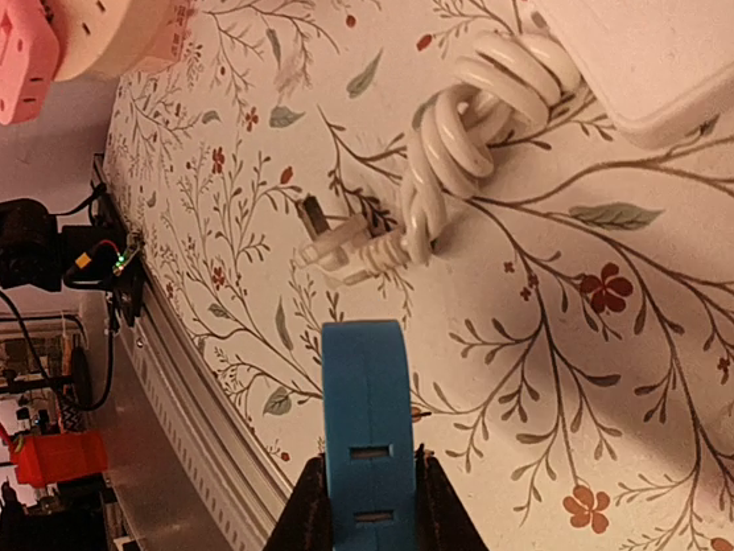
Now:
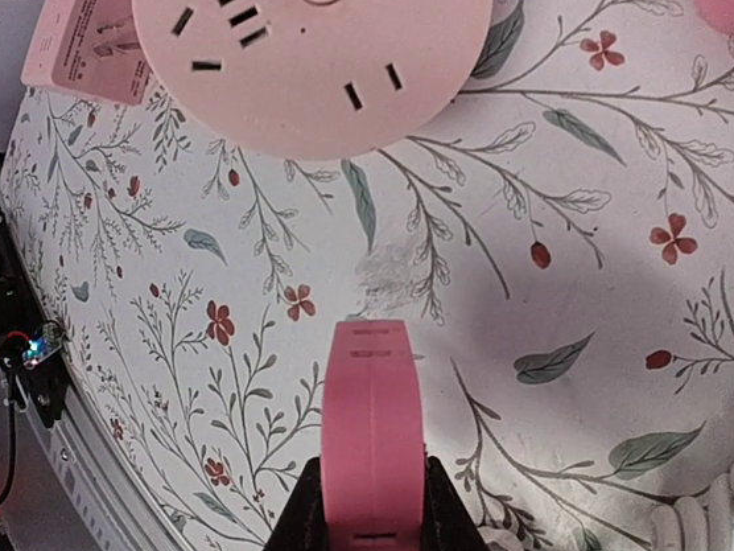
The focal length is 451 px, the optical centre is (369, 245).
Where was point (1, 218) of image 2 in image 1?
[103, 187]
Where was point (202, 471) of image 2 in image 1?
[211, 282]
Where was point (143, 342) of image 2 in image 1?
[182, 206]
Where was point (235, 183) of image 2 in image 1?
[223, 73]
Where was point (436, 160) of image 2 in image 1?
[303, 4]
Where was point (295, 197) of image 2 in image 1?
[248, 62]
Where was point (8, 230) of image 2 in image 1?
[109, 196]
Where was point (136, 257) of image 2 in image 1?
[180, 151]
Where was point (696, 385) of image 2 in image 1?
[455, 46]
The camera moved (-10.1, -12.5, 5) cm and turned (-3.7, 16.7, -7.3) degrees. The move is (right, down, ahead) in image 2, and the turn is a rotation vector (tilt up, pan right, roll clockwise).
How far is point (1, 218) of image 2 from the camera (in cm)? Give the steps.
In image 1: (103, 187)
Lens distortion: too large to triangulate
Estimated depth ≈ 33.0 cm
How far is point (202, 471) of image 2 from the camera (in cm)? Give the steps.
In image 1: (211, 282)
Lens distortion: too large to triangulate
Estimated depth ≈ 19.8 cm
